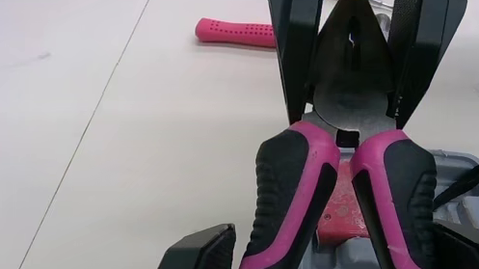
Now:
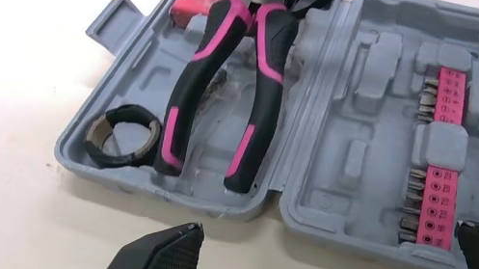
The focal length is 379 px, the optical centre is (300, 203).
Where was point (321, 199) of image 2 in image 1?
out of view
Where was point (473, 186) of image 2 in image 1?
out of view
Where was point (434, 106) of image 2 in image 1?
out of view
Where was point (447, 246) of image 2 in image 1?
out of view
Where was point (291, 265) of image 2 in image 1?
out of view
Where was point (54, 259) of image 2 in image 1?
out of view
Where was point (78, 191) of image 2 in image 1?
out of view
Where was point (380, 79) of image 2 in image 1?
out of view
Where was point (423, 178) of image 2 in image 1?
out of view
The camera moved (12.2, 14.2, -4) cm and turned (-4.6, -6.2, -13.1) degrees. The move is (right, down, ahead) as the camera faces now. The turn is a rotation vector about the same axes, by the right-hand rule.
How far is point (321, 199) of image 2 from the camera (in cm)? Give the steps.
Same point in image 1: out of view, so can't triangulate
Depth ~ 19.9 cm
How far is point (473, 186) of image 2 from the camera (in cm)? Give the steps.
Same point in image 1: out of view, so can't triangulate
Depth ~ 20.2 cm
